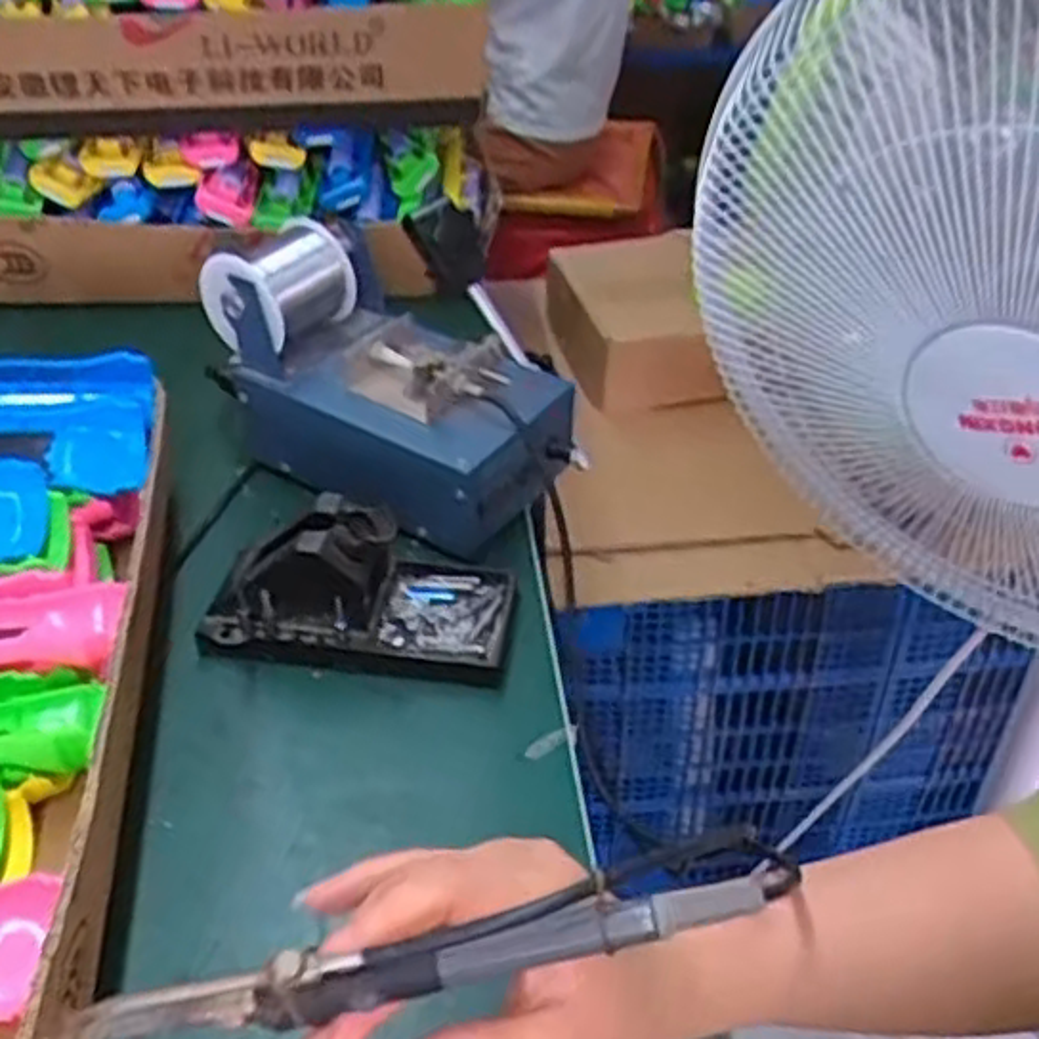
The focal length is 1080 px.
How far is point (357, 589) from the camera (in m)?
0.529
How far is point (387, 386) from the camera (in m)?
0.597
